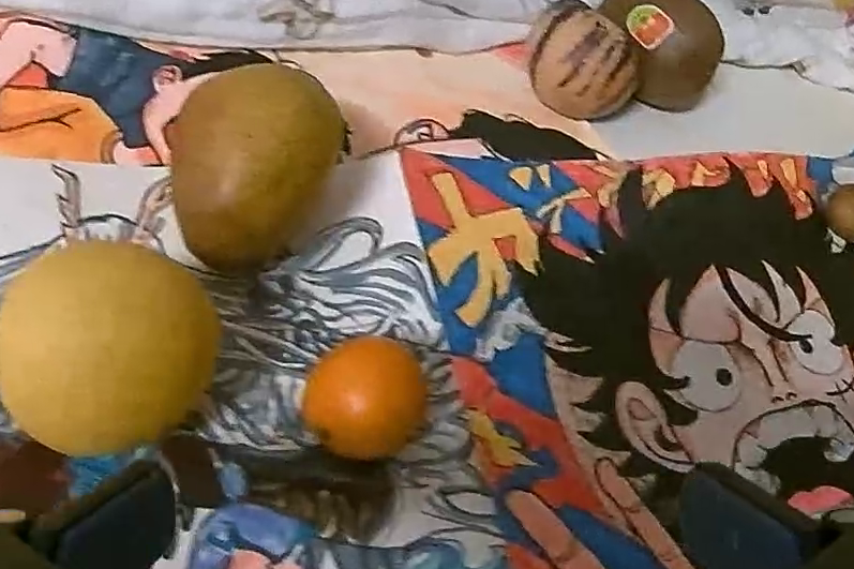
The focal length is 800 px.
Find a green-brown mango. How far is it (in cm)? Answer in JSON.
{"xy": [254, 164], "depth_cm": 23.3}
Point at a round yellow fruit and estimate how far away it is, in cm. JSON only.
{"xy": [106, 346], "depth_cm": 18.1}
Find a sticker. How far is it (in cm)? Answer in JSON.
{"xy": [647, 25], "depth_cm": 34.0}
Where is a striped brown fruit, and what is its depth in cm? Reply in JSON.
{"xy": [585, 59], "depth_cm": 32.0}
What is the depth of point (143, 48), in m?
0.300
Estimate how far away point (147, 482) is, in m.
0.123
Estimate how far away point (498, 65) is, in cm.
35.9
